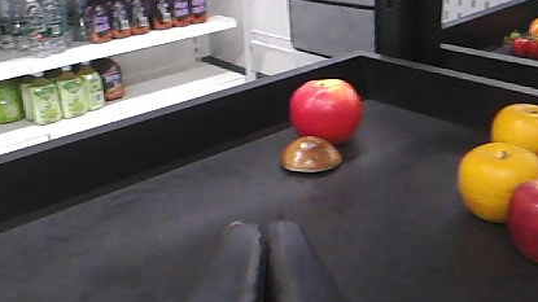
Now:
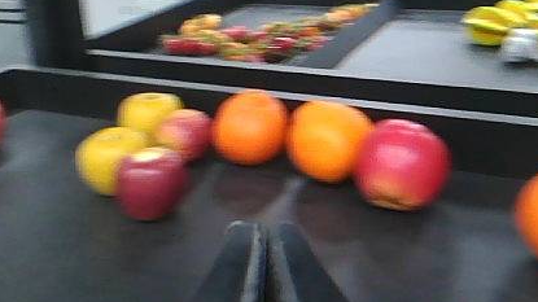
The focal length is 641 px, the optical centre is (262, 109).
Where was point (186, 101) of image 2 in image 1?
out of view
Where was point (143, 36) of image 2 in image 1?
[484, 33]
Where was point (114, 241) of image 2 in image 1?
[510, 283]
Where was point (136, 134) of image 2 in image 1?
[531, 156]
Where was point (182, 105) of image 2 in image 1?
out of view
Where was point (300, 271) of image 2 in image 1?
on the gripper
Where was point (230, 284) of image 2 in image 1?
on the gripper
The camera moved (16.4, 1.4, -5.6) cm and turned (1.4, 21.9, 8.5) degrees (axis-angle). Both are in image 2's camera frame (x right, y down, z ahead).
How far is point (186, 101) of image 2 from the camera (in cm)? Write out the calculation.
Match in image 1: out of view, so can't triangulate
Depth by eye: about 92.5 cm
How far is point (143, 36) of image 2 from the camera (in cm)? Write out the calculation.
Match in image 1: (484, 33)
Lens distortion: small
Without the rotation = (484, 33) rotated by (-1.4, -21.9, -8.5) degrees = (220, 40)
Disparity in x = 220 - 143 = 77 px
Pixels from centre = 220 - 262 = -42 px
Depth = (focal length * move right - pixels from centre * move ahead) / disparity = (641 * 16.4 - (-42) * (-5.6)) / 77 = (10512.4 - 235.2) / 77 = 10277.2 / 77 = 133.5 cm
